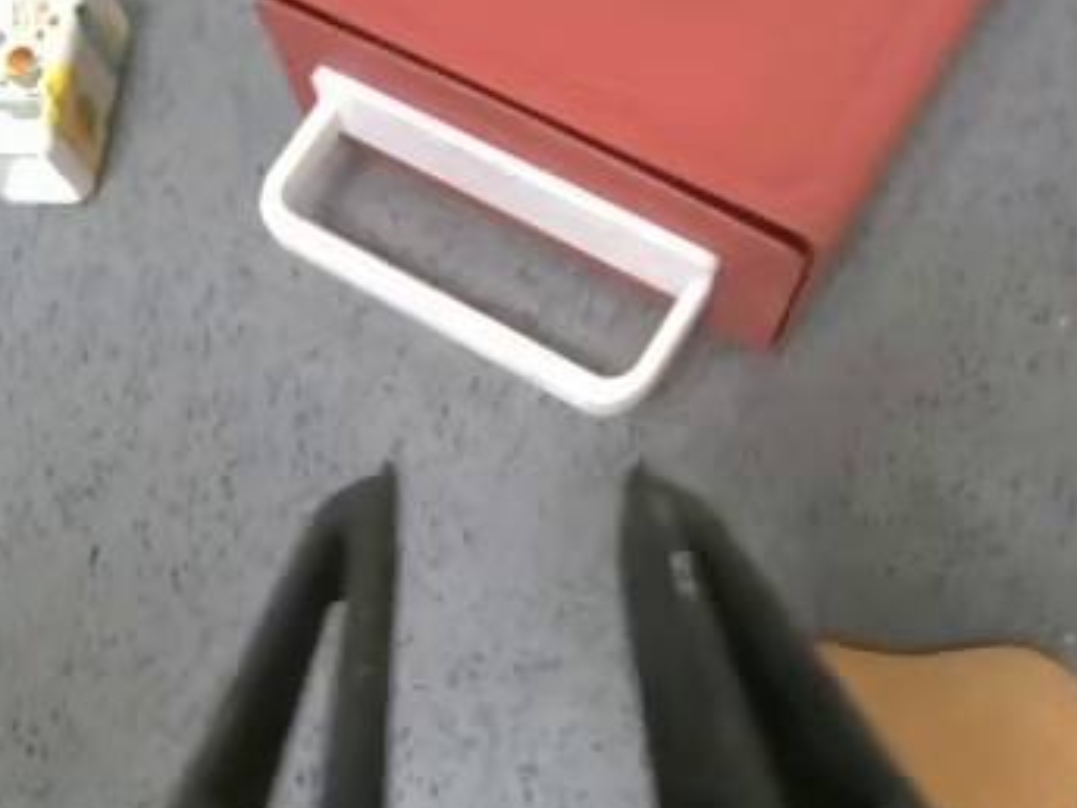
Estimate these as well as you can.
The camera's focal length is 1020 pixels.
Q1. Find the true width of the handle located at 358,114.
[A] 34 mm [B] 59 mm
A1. [B] 59 mm

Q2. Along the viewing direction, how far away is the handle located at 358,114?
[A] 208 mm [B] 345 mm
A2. [B] 345 mm

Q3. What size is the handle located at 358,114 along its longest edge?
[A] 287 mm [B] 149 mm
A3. [B] 149 mm

